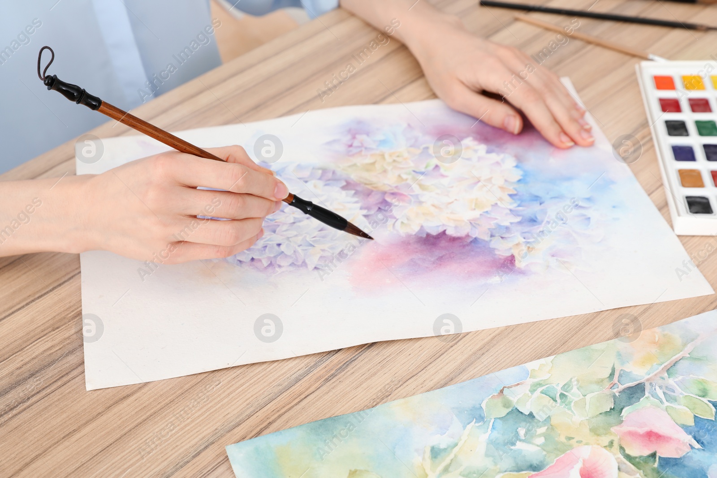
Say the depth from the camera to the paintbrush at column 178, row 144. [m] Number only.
0.561
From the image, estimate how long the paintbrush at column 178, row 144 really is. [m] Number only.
0.250
